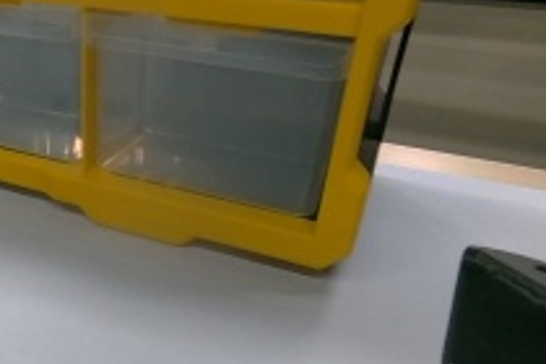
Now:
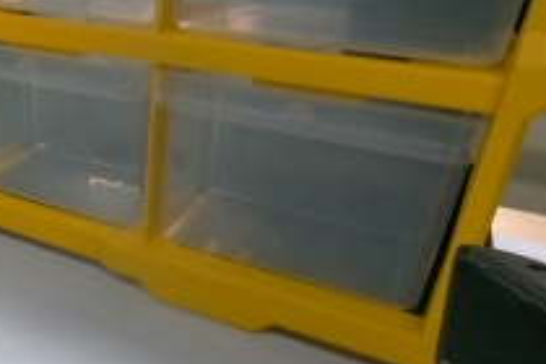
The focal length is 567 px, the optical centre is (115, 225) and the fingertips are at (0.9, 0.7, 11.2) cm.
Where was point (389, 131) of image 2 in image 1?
[277, 56]
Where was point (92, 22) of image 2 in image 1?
out of view
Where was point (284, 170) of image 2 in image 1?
[199, 99]
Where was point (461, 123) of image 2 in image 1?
[332, 46]
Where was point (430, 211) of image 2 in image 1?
[315, 124]
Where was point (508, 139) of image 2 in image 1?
[367, 56]
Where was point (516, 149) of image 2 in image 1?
[374, 65]
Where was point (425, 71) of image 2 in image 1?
[302, 3]
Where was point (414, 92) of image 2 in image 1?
[295, 21]
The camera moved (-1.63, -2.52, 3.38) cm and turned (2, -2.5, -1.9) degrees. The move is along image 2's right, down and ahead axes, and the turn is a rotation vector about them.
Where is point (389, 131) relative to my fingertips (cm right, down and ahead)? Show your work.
Same point in image 1: (277, 56)
Lens distortion: small
Corrected for the turn = (277, 56) rotated by (-2, 2.5, 1.9) degrees = (308, 81)
Shift in x = 308 − 389 = -81 px
Pixels from centre = 308 − 115 = 193 px
Depth = (focal length × move right − pixels from centre × move ahead) ÷ shift = (567 × (-1.63) − 193 × 3.38) ÷ (-81) = (-924.21 − 652.34) ÷ (-81) = -1576.55 ÷ (-81) = 19.5 cm
Right of the camera = (x − centre x) × depth ÷ focal length = (389 − 115) × 19.5 ÷ 567 = 9.4 cm
Down from the camera = (y − centre y) × depth ÷ focal length = (131 − 225) × 19.5 ÷ 567 = -3.2 cm
Offset = (right, down, depth) − fingertips = (9.4, -3.2, 19.5) − (0.9, 0.7, 11.2) = (8.5, -3.9, 8.3) cm
Between the fingers? no
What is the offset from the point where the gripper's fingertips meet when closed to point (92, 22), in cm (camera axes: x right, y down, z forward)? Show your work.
Same point in image 1: out of view, so can't triangulate
Depth by eye ≈ 24.0 cm
Right of the camera = (x − centre x) × depth ÷ focal length = (92 − 115) × 24.0 ÷ 567 = -1.0 cm
Down from the camera = (y − centre y) × depth ÷ focal length = (22 − 225) × 24.0 ÷ 567 = -8.6 cm
Offset = (right, down, depth) − fingertips = (-1.0, -8.6, 24.0) − (0.9, 0.7, 11.2) = (-1.9, -9.3, 12.8) cm
Between the fingers? no
